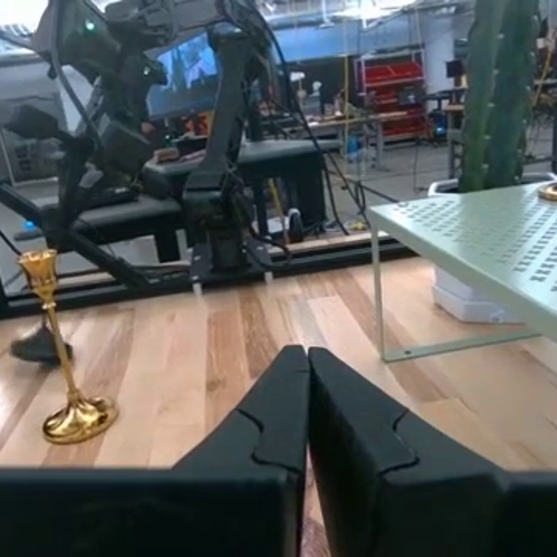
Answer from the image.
the gold holder near (x=81, y=420) less than 900 millimetres from the end effector fingertips
Reply YES or NO.
YES

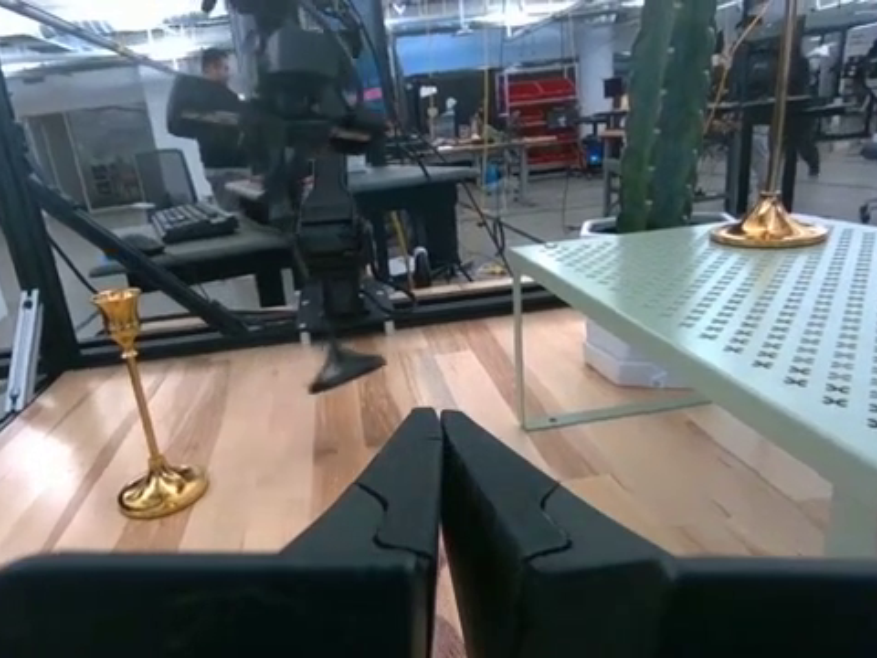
the gold holder near (x=165, y=492) less than 300 millimetres from the end effector fingertips
Reply YES or NO.
NO

